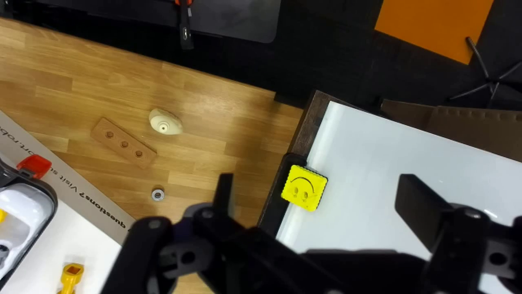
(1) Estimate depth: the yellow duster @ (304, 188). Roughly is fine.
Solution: Approximately 41 cm.
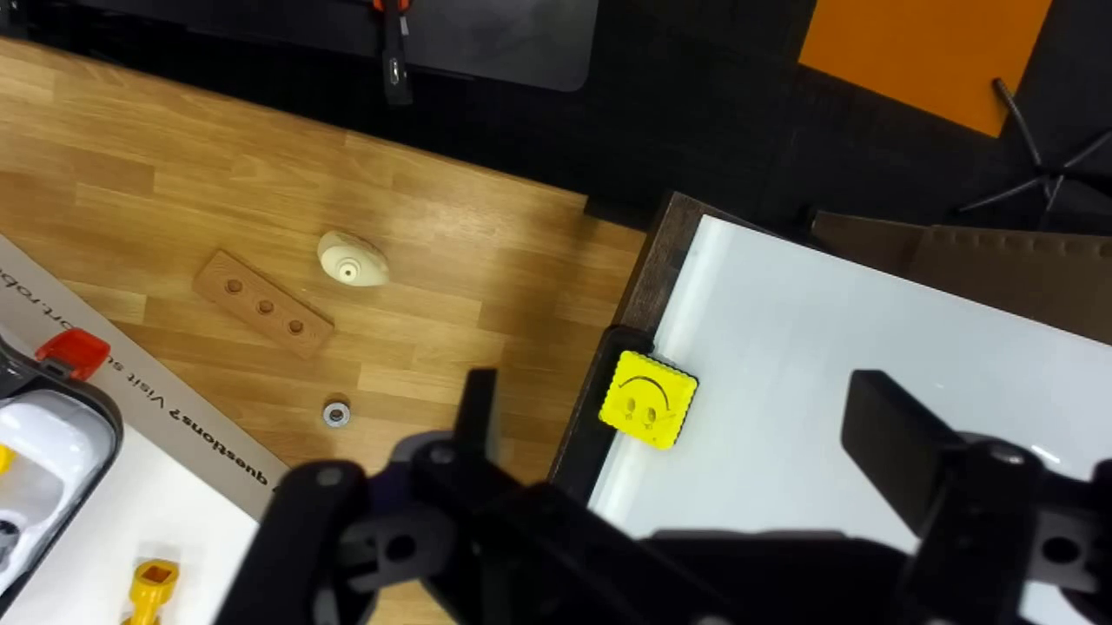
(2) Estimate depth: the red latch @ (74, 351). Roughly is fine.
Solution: Approximately 42 cm.
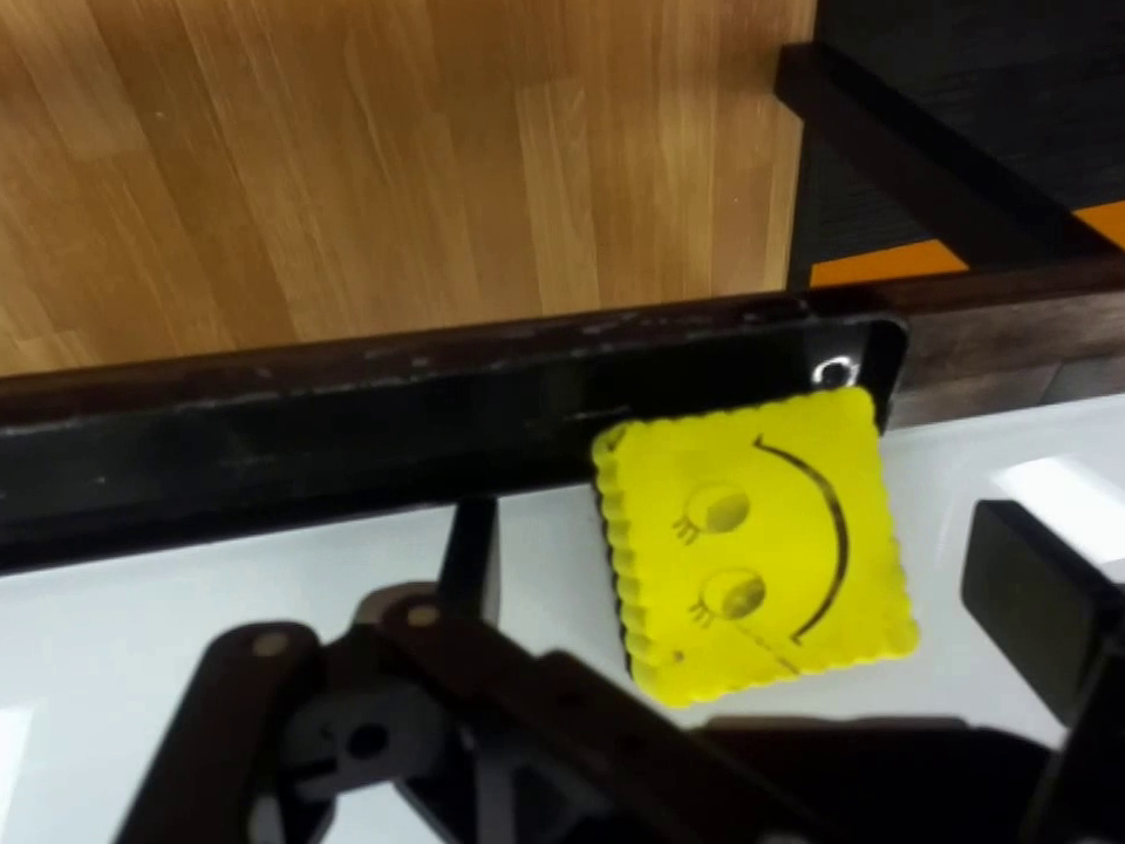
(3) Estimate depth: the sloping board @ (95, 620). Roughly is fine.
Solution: Approximately 16 cm.
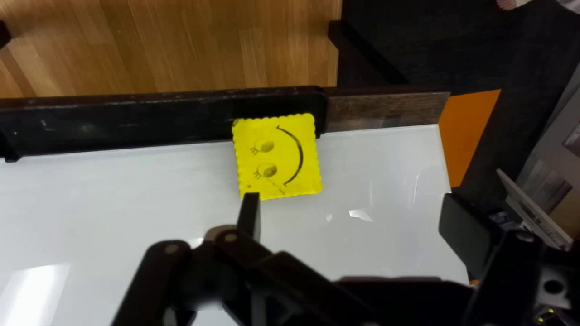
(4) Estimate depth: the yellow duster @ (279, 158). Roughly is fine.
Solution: Approximately 20 cm.
